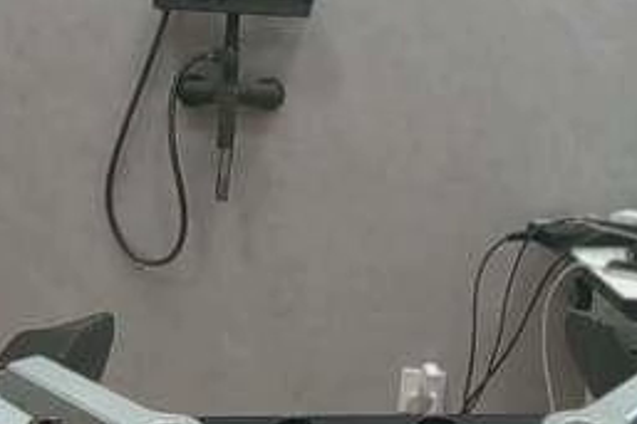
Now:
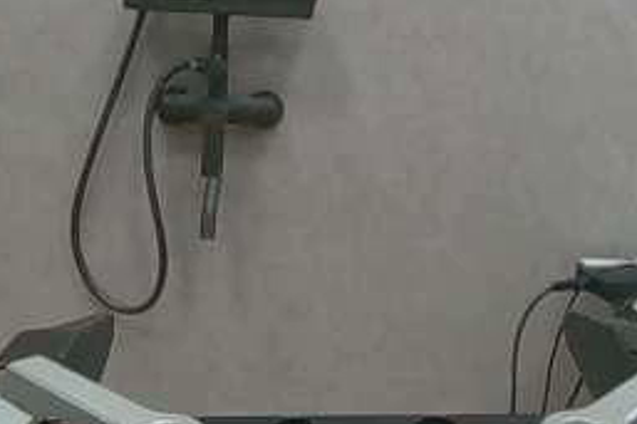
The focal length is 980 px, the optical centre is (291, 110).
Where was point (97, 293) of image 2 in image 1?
[127, 248]
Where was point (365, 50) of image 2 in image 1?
[354, 44]
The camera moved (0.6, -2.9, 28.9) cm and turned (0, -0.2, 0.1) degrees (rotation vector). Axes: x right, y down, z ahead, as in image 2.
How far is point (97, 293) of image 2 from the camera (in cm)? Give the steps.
Same point in image 1: (127, 248)
Lens distortion: small
Corrected for the turn = (127, 248) rotated by (0, 0.2, -0.1) degrees = (131, 248)
Parallax in y = 248 - 293 = -45 px
Pixels from centre = 248 - 110 = 138 px
Depth = (focal length * move down - pixels from centre * move ahead) / parallax = (980 * (-2.9) - 138 * 28.9) / (-45) = (-2842 - 3988.2) / (-45) = -6830.2 / (-45) = 151.8 cm
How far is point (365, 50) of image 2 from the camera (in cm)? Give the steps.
Same point in image 1: (354, 44)
Lens distortion: small
Corrected for the turn = (354, 44) rotated by (0, 0.2, -0.1) degrees = (357, 44)
Parallax in x = 357 - 365 = -8 px, too small to triangulate
Depth: about 152.0 cm
